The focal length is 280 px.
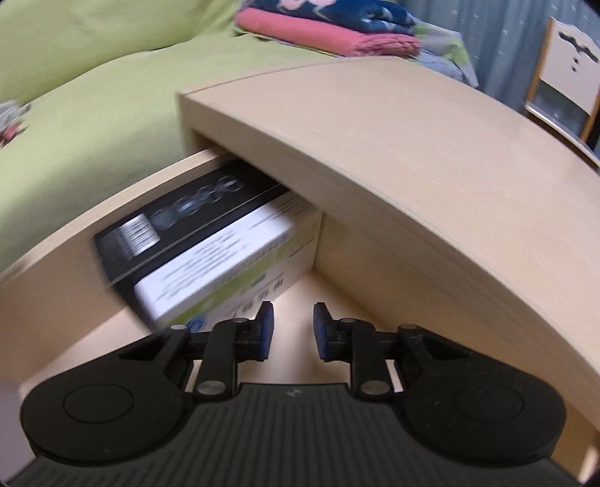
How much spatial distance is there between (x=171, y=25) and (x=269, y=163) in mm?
895

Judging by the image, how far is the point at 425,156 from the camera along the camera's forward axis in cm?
11.5

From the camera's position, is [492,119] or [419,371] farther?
[492,119]

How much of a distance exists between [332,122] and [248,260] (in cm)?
7.9

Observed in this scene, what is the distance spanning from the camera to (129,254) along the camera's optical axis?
120 mm

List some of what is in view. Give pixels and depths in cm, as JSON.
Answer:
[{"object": "black box", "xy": [180, 224], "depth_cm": 13.5}, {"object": "white box", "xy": [221, 273], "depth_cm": 12.1}]

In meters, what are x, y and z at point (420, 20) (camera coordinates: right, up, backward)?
(0.644, 1.133, -0.987)

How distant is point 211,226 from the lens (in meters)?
0.137

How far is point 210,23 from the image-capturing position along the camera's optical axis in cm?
71.4

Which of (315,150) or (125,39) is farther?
(125,39)

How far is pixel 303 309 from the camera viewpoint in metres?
0.194

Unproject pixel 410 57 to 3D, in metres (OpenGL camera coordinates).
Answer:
(0.386, 0.618, -0.729)

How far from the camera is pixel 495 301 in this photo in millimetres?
74

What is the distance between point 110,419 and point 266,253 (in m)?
0.110

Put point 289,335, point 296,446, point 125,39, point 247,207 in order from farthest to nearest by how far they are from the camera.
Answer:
1. point 125,39
2. point 289,335
3. point 247,207
4. point 296,446

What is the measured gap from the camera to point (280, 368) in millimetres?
163

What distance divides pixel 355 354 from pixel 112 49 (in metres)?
0.920

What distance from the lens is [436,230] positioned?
3.28 inches
